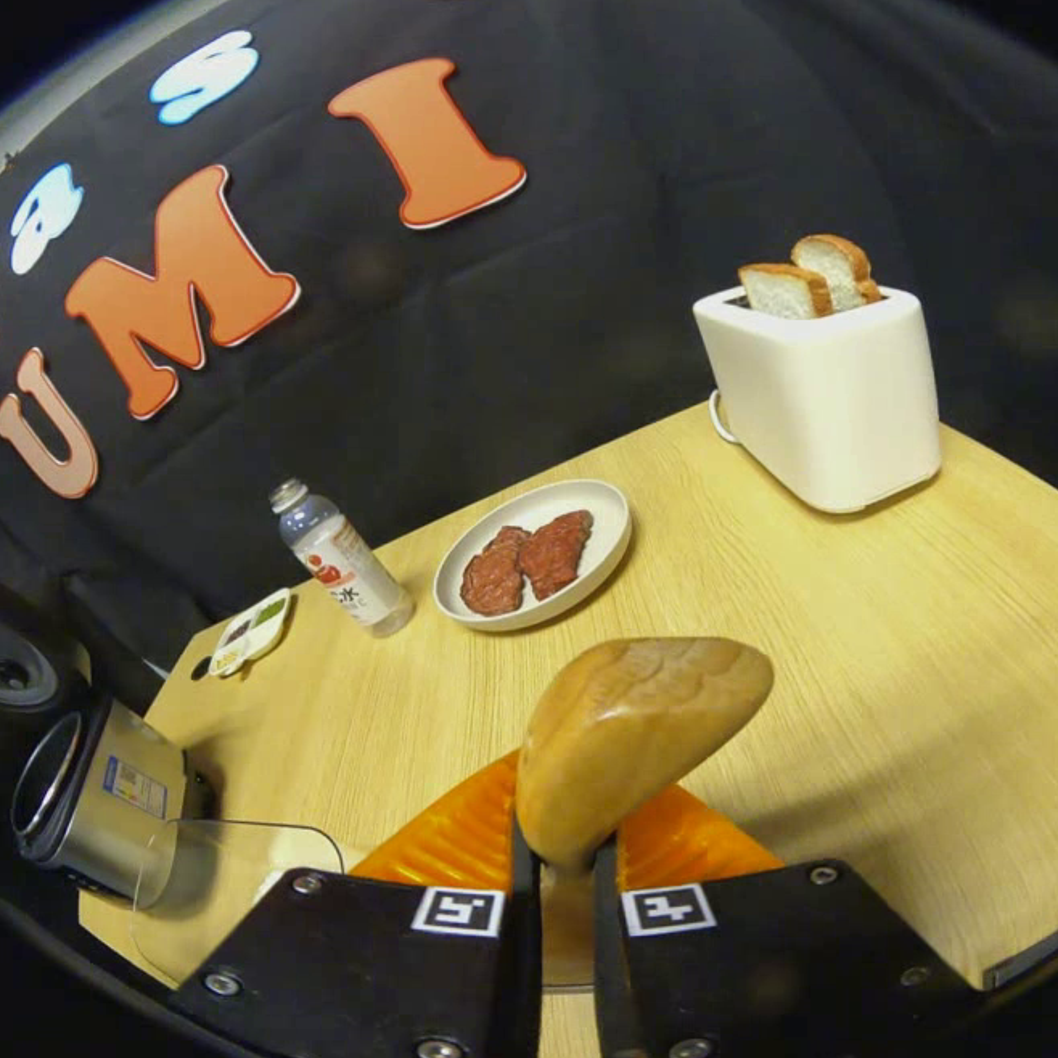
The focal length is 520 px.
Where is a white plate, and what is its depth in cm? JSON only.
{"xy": [528, 510], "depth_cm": 55.9}
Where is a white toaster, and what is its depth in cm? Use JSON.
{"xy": [828, 389], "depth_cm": 28.4}
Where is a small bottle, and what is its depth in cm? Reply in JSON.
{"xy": [320, 534], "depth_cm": 45.2}
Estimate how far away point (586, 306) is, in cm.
59.4
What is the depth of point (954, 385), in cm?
59.1
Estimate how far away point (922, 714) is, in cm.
20.1
